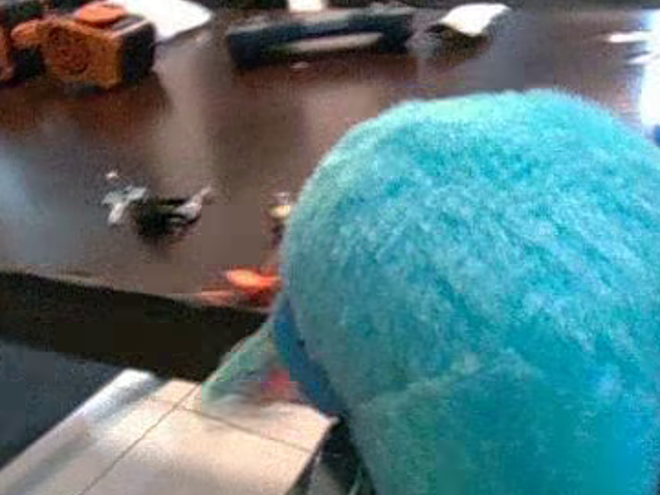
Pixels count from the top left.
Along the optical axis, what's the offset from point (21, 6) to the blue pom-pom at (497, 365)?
-808 mm
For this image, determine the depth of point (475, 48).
838 mm
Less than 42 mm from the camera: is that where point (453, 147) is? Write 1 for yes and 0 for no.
0
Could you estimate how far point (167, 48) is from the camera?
1019 mm
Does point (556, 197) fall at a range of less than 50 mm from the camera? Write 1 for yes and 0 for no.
0
